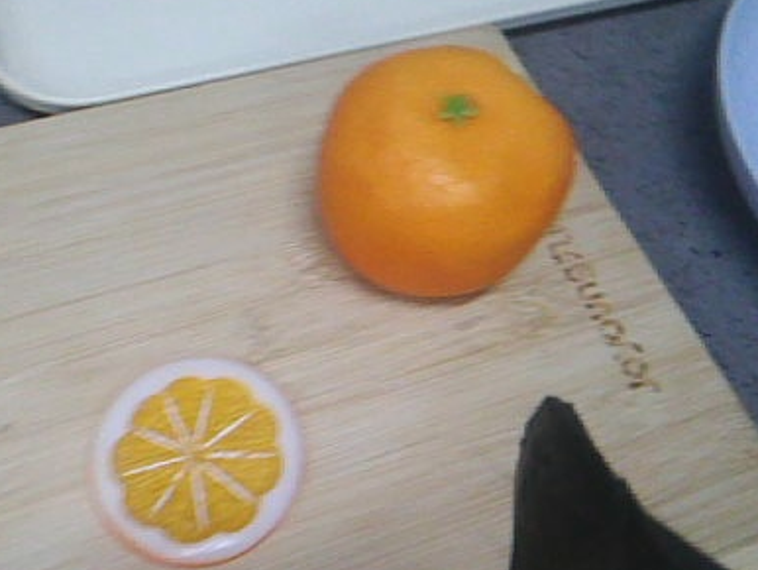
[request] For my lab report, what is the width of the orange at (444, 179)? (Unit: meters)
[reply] 0.069m
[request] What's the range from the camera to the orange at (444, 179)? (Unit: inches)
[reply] 10.1in
